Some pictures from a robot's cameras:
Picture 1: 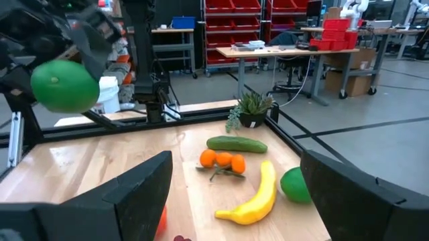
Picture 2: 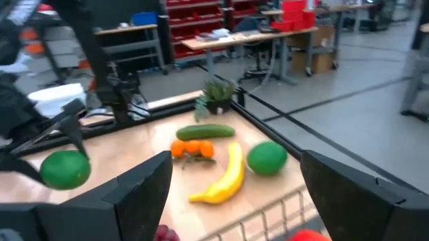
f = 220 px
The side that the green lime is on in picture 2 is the left.
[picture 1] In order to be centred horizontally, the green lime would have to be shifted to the left.
